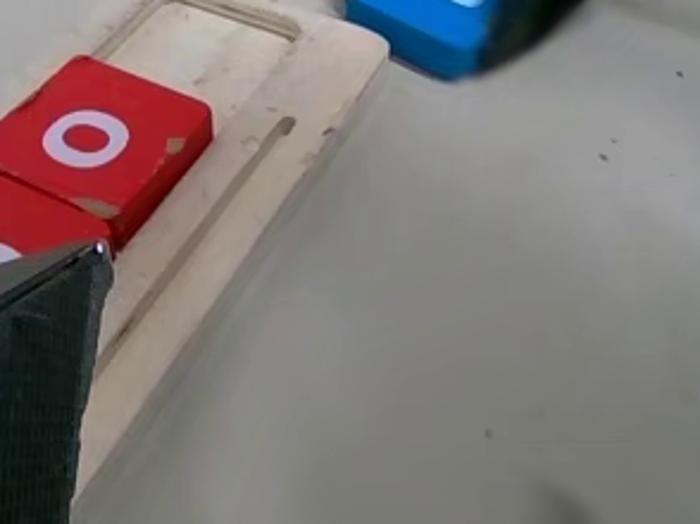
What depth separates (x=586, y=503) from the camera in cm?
13.8

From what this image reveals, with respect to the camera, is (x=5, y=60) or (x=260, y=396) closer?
(x=260, y=396)

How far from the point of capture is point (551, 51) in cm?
20.5

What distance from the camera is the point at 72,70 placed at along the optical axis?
0.573 feet

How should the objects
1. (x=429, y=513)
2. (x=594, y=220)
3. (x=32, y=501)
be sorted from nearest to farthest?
(x=32, y=501) → (x=429, y=513) → (x=594, y=220)

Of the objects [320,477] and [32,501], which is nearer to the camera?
[32,501]

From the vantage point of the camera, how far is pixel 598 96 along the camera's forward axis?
0.646 feet

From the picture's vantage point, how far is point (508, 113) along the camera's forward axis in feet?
0.630

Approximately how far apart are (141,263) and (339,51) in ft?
0.219

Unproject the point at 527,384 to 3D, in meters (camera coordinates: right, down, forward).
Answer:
(0.028, 0.020, 0.151)

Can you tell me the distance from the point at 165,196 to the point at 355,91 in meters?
0.046

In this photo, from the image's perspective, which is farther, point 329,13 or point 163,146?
point 329,13

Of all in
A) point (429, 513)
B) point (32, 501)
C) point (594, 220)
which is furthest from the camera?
point (594, 220)

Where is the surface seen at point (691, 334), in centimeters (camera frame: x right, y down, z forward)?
(5.8, 1.2, 15.8)

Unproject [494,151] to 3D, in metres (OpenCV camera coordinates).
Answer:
(0.029, -0.022, 0.185)

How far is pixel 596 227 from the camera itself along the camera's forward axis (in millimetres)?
173

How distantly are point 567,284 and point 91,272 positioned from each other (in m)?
0.091

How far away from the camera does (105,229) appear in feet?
0.502

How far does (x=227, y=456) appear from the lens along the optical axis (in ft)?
0.457

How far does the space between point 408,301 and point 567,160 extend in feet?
0.160

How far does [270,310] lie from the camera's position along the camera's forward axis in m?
0.157

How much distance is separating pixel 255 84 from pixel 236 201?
3.2 cm

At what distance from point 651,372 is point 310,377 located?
5.5cm
